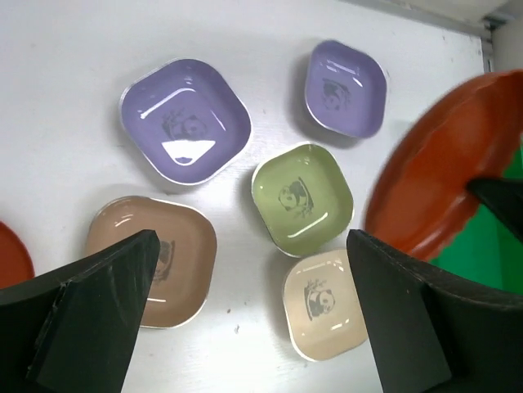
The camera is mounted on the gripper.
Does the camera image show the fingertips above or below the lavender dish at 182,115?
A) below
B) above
A
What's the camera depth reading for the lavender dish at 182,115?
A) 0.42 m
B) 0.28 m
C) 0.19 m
A
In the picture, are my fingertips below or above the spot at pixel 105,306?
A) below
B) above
B
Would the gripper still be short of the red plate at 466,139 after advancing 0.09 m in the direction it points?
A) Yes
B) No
A
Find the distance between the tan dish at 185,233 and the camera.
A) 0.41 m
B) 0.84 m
A
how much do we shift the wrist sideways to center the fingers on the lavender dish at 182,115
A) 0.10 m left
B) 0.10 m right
A
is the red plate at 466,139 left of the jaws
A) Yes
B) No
B
